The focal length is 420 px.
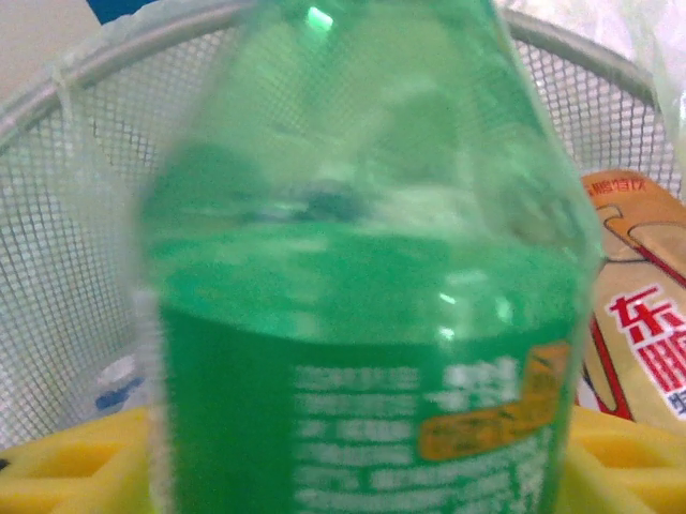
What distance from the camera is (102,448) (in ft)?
0.23

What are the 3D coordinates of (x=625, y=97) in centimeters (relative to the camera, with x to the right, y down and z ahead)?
(9.2, -5.2, 13.5)

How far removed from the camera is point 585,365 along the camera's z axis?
10.2 cm

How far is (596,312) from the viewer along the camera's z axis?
0.342ft

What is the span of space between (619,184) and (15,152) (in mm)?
173

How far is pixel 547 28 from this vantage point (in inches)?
5.31

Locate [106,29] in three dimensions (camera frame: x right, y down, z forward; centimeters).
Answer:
(-7.5, -7.2, 13.2)

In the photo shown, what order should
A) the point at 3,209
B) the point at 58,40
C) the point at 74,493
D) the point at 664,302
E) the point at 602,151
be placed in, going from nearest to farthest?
1. the point at 74,493
2. the point at 664,302
3. the point at 3,209
4. the point at 602,151
5. the point at 58,40

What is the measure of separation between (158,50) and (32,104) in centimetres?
4.0

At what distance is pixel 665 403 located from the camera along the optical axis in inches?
3.50

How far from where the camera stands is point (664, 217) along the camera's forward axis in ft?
0.35

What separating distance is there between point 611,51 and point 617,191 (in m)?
0.05

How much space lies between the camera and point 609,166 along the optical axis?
14.7cm

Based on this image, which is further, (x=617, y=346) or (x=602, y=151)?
(x=602, y=151)

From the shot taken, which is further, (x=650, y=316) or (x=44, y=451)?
(x=650, y=316)

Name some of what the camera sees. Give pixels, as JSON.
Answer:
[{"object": "bin", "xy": [86, 214]}, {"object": "green plastic bottle", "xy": [364, 321]}]

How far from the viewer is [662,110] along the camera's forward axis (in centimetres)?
12.6
